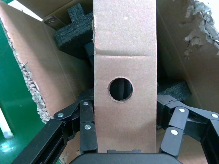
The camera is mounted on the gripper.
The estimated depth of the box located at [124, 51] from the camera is 122 millimeters.
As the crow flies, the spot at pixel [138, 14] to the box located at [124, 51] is 32 millimeters.
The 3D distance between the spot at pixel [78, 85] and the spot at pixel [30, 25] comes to 194 millimeters.
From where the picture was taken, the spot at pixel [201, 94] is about 318 millimeters away.
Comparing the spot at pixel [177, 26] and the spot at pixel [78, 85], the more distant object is the spot at pixel [78, 85].
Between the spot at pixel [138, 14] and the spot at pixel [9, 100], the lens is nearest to the spot at pixel [138, 14].
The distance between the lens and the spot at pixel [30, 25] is 326 millimeters.
